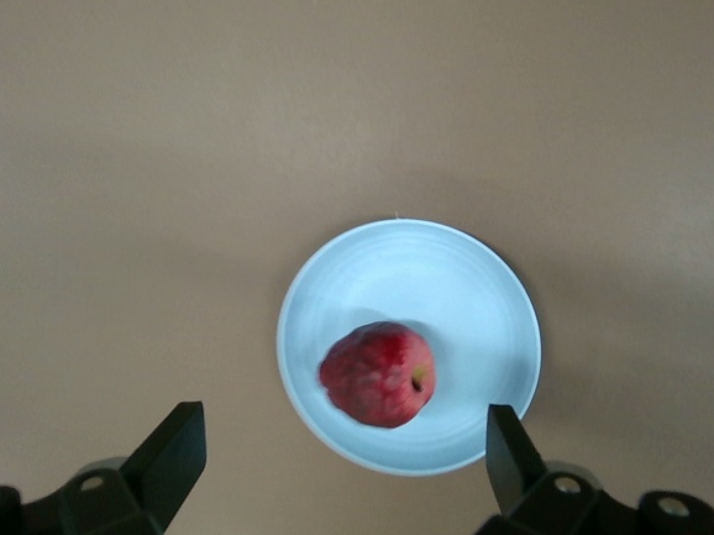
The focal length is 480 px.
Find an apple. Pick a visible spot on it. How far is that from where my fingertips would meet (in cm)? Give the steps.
Where the fingertips would meet: at (345, 432), depth: about 16.4 cm
Apple: at (378, 368), depth: about 32.6 cm
Ahead = object depth - fingertip depth = 32.6 - 16.4 = 16.2 cm
Right of the fingertips: about 1.2 cm
Down from the fingertips: about 1.8 cm
Total distance = sqrt(ahead^2 + right^2 + down^2) = sqrt(16.2^2 + 1.2^2 + 1.8^2) = 16.3 cm
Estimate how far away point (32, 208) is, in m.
0.43
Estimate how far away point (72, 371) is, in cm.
44.2
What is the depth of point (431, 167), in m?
0.37
